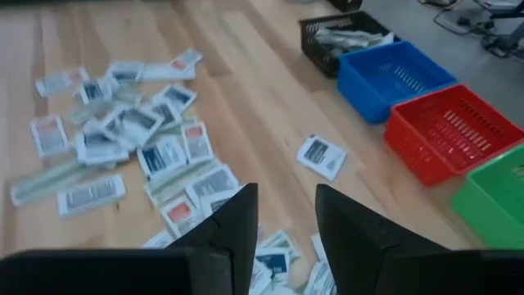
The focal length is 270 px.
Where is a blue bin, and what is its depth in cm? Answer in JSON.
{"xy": [388, 74], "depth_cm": 47.4}
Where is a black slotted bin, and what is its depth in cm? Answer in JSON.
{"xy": [355, 20], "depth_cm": 50.7}
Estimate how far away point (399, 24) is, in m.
2.445
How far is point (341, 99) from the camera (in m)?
0.426
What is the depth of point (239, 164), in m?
0.331
